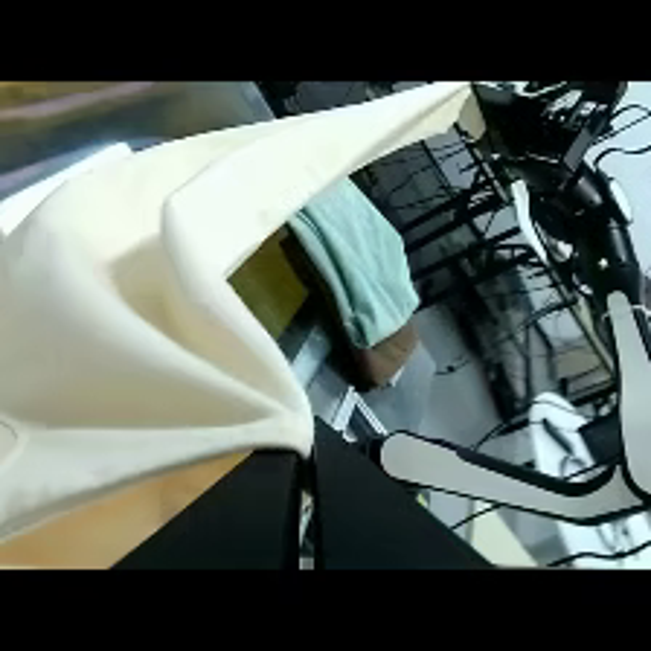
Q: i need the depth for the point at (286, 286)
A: 103.3 cm
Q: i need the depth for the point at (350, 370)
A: 106.2 cm
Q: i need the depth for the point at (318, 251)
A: 101.4 cm
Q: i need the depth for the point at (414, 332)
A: 118.3 cm
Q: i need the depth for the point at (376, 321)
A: 104.8 cm
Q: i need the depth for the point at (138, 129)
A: 86.9 cm
